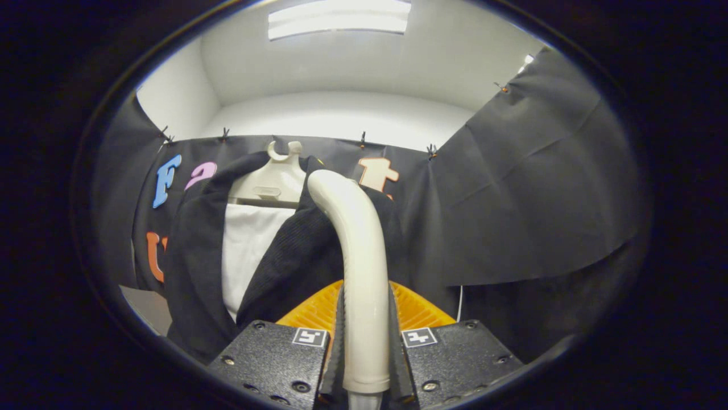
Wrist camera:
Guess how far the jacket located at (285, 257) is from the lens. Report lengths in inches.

6.8 inches

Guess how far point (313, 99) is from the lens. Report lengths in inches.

52.0 inches

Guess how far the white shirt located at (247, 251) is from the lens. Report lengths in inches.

7.6 inches

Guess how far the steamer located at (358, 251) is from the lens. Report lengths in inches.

4.4 inches

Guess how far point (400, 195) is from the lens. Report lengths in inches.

32.2 inches

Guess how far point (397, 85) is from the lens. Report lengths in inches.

53.6 inches

